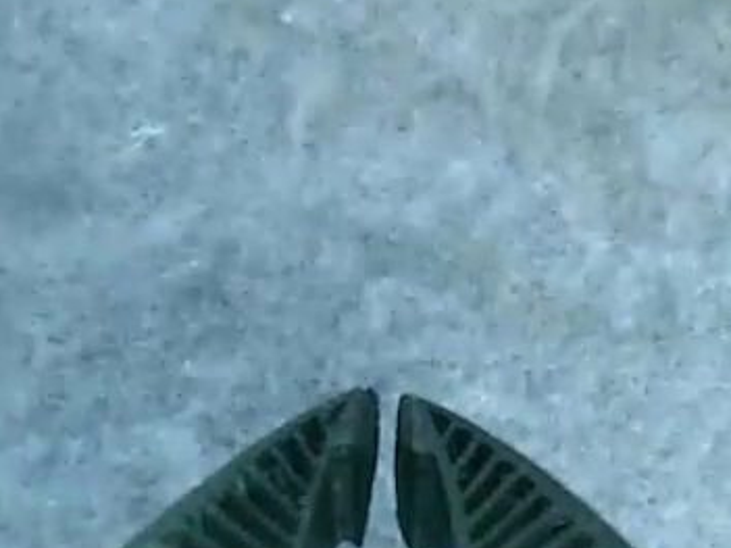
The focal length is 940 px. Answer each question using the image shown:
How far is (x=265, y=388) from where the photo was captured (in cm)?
14.0

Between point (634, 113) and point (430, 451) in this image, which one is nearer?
point (430, 451)

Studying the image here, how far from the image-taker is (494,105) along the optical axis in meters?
0.14

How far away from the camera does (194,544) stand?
0.10 m

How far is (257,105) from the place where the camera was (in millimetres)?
143

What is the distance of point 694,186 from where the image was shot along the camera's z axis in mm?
139

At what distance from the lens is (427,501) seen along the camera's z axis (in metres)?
0.11

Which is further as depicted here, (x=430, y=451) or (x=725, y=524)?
(x=725, y=524)

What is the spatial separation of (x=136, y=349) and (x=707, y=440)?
8.5 cm

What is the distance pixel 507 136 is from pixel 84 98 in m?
0.06

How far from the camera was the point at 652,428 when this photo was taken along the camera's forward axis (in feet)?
0.45

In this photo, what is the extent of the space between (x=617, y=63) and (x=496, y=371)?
0.05 m

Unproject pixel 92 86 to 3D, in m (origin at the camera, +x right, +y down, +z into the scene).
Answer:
(-0.041, -0.028, 0.145)

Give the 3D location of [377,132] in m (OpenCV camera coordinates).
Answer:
(0.002, -0.022, 0.143)

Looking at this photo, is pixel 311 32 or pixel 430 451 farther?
pixel 311 32

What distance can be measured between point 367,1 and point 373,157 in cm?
2.4

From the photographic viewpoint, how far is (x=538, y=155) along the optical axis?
0.14 metres

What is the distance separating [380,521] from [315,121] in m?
0.06

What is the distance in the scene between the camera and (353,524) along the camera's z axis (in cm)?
11.5

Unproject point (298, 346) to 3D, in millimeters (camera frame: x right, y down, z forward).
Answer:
(-10, 11, 140)
